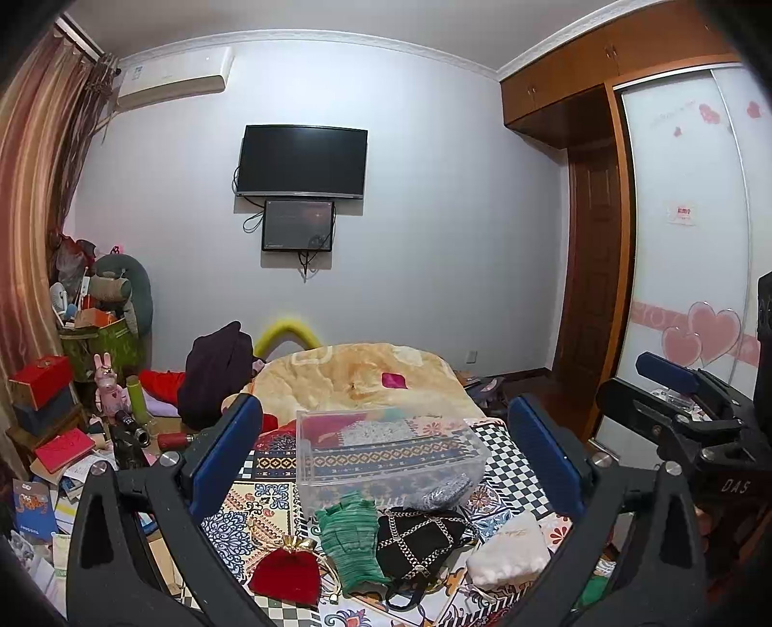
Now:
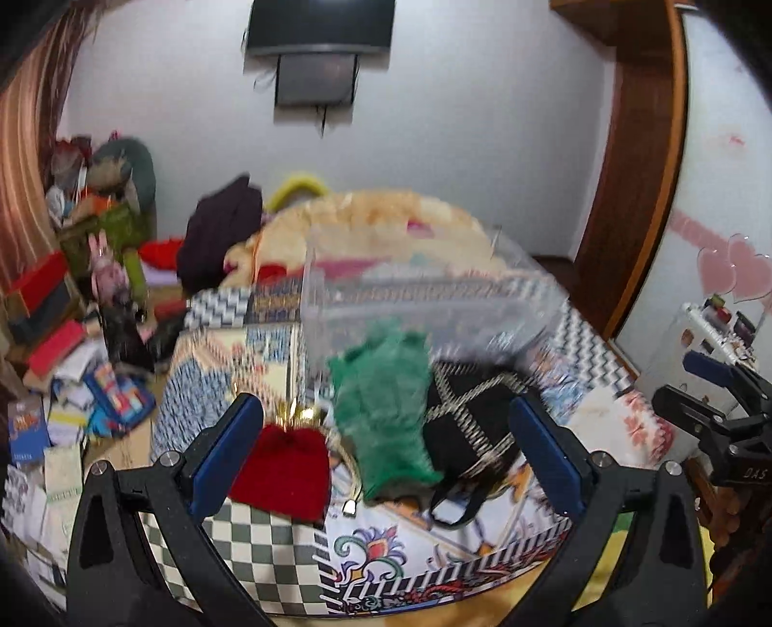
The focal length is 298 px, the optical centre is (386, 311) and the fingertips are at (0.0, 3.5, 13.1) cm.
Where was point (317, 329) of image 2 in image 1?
[308, 490]
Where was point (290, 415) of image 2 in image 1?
[292, 544]
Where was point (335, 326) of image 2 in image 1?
[320, 487]
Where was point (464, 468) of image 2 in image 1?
[403, 574]
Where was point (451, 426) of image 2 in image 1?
[396, 550]
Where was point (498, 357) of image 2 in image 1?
[432, 506]
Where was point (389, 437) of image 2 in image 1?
[355, 558]
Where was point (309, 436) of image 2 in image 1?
[306, 556]
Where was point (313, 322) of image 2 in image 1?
[305, 487]
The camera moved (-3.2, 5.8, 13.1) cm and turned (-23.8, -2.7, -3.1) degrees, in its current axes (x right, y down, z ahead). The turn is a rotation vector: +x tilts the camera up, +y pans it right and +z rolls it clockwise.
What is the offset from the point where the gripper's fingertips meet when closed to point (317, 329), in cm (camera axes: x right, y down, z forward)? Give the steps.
Match in image 1: (308, 490)
Lens distortion: too large to triangulate
Depth ≈ 22.8 cm
Right of the camera ≈ -5.5 cm
Down from the camera ≈ 1.4 cm
From the fingertips = (right, down, depth) − fingertips = (-5.5, 1.4, 22.8) − (0.0, 3.5, 13.1) = (-5.5, -2.1, 9.7) cm
Is that point where the fingertips would close? no
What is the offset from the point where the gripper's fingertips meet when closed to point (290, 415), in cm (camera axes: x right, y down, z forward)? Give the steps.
Match in image 1: (292, 544)
Lens distortion: too large to triangulate
Depth ≈ 19.6 cm
Right of the camera ≈ -6.9 cm
Down from the camera ≈ 7.5 cm
From the fingertips = (right, down, depth) − fingertips = (-6.9, 7.5, 19.6) − (0.0, 3.5, 13.1) = (-6.9, 4.0, 6.5) cm
Is that point where the fingertips would close? no
